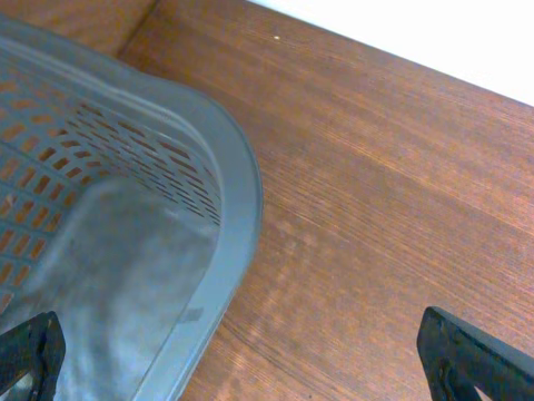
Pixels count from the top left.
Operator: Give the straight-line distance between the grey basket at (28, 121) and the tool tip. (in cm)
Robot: 33.3
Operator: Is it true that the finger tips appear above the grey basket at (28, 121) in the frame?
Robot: no
